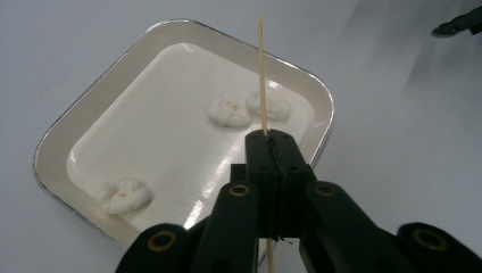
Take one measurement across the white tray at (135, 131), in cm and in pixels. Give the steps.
Real span ≈ 15.0 cm
Opposite edges: (90, 223), (230, 36)
Apparent span = sqrt((230 - 90)^2 + (223 - 36)^2) = 234 px
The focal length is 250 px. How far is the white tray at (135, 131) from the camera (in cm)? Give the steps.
Depth = focal length * real span / apparent span = 250 * 15.0 / 234 = 16.0 cm
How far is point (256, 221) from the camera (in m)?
0.06
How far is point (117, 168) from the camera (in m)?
0.16
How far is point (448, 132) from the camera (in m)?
0.17
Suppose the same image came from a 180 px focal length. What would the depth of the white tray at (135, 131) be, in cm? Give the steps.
Depth = focal length * real span / apparent span = 180 * 15.0 / 234 = 11.5 cm
